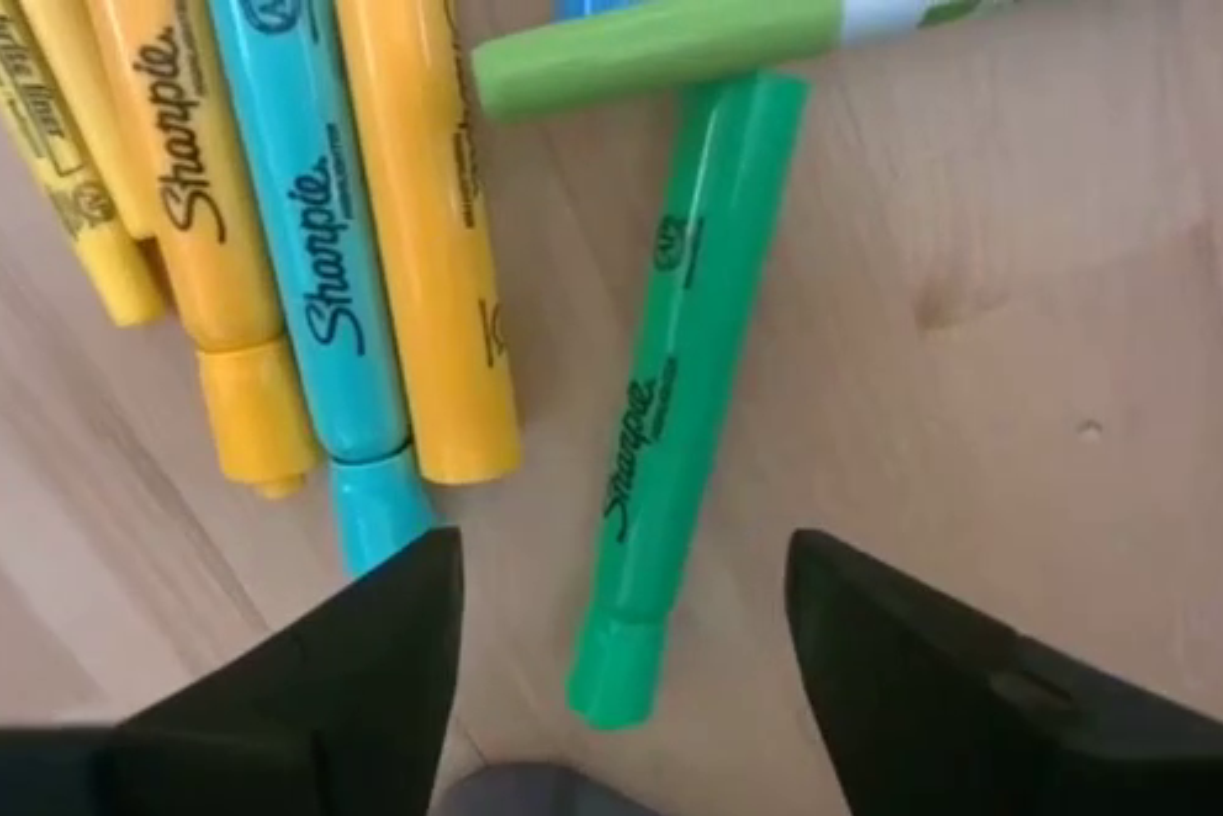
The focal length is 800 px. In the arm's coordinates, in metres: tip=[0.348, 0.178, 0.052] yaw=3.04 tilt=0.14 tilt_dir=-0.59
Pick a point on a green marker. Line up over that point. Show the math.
Green marker: pixel (671, 398)
Where the gripper would land: (639, 500)
Error right in the image ≈ 0.004 m
Error up in the image ≈ 0.019 m
Image right, in the arm's axes = (cos(yaw), sin(yaw)) = (cos(3.04), sin(3.04)) = (-0.995, 0.101)
Image up, in the arm's axes = (-sin(yaw), cos(yaw)) = (-0.101, -0.995)
Move = error right × image right + error up × image up = 0.004 × (-0.995, 0.101) + 0.019 × (-0.101, -0.995) = (-0.006, -0.019) m
Goal = tip + move = (0.348, 0.178) + (-0.006, -0.019) = (0.342, 0.159) m
Length of the move = √((-0.006)² + (-0.019)²) = 0.01992 m
Lined up to begin with (within 0.02 m)? 0.01992 < 0.02, so yes
